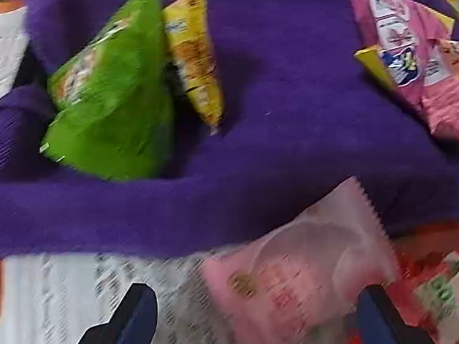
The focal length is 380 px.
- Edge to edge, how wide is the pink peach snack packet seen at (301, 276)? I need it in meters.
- 0.043 meters
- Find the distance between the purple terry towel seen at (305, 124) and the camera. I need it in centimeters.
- 21.4 centimeters
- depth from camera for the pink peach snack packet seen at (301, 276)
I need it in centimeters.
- 14.6 centimeters
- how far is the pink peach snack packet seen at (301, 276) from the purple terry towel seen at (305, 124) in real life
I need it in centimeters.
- 10.0 centimeters
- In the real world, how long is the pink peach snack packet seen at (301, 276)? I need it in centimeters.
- 7.4 centimeters
